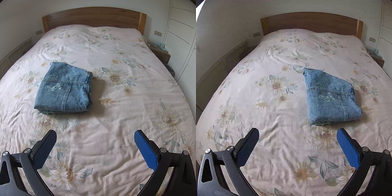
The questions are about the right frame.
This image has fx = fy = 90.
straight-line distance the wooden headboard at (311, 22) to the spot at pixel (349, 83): 1362 mm.
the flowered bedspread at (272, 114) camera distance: 393 mm.
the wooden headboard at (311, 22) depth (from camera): 1123 mm.
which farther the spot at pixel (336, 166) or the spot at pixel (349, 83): The spot at pixel (349, 83).
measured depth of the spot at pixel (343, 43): 946 mm.
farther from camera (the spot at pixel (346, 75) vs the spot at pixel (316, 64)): The spot at pixel (316, 64).
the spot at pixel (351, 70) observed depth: 578 mm.
